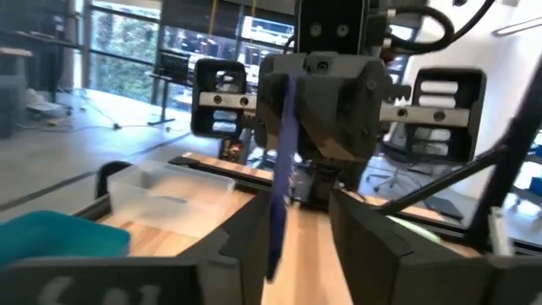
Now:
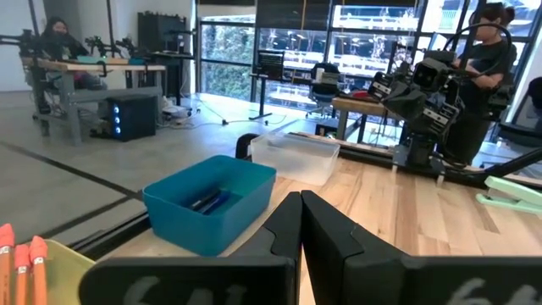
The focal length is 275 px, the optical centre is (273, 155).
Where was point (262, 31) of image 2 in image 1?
[168, 30]
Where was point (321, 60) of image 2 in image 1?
hidden
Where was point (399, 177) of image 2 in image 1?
[302, 216]
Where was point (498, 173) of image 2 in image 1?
[397, 207]
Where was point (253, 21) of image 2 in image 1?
[158, 17]
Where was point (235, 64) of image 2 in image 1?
[135, 61]
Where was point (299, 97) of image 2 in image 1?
hidden
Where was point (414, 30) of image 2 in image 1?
hidden
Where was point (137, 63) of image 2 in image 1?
out of view
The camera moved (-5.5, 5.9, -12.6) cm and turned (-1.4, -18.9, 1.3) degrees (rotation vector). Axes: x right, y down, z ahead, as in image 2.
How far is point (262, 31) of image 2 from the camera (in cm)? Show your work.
Match in image 1: (168, 30)
Lens distortion: small
With the camera's turn undone = (168, 30) rotated by (1.4, 18.9, -1.3) degrees = (260, 32)
Disparity in x = 260 − 262 = -2 px, too small to triangulate
Estimated depth ≈ 441.7 cm
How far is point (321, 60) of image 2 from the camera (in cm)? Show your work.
Match in image 1: hidden, so can't triangulate
Estimated depth ≈ 415.8 cm
